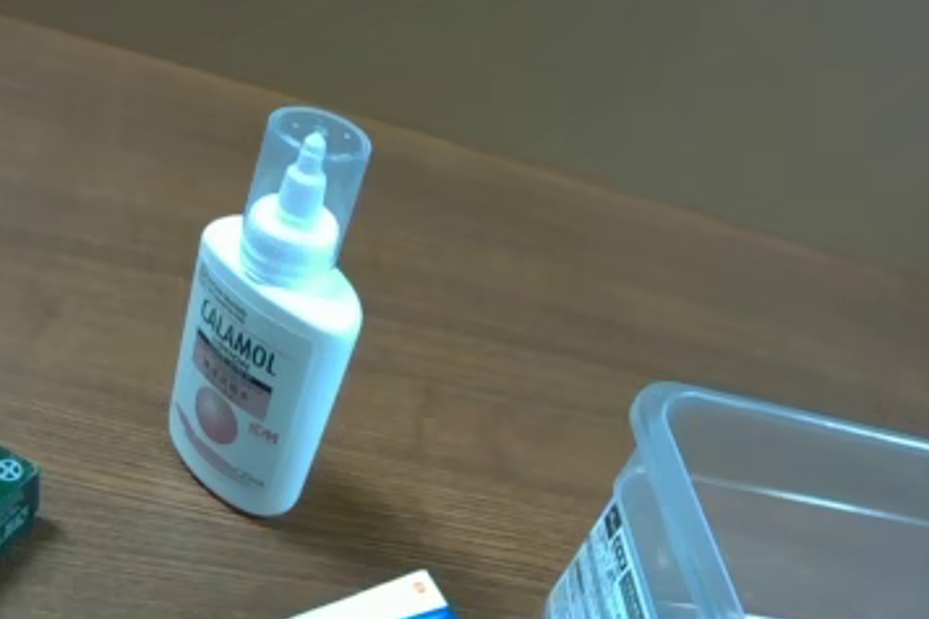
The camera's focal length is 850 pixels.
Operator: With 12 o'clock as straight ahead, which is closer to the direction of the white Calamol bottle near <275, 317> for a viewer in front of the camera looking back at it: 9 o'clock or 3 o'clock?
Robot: 3 o'clock
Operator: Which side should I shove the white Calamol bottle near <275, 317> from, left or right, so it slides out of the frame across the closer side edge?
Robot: right
